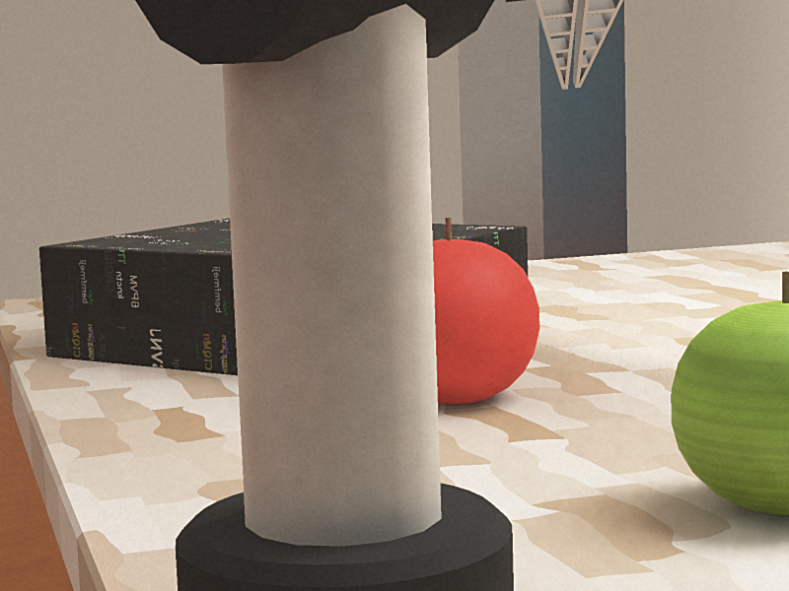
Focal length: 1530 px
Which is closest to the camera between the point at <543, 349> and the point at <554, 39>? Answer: the point at <543, 349>
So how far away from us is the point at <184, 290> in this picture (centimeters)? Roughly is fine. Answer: 78 centimetres
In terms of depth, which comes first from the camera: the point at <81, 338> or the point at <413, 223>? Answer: the point at <413, 223>
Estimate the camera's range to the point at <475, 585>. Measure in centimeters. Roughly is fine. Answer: 36 centimetres
